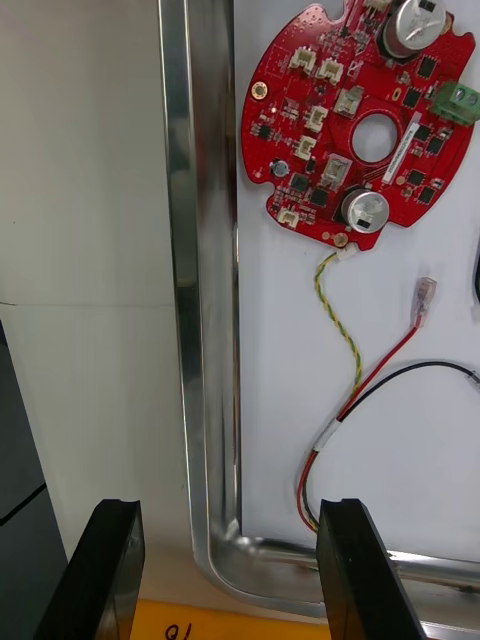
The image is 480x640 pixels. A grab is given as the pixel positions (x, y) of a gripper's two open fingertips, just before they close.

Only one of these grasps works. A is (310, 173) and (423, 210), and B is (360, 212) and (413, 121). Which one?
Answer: A

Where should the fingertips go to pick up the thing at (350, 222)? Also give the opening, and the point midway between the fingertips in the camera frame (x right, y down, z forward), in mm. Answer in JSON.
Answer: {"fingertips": [[335, 247], [387, 164]], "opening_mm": 38, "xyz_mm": [54, -46, 163]}

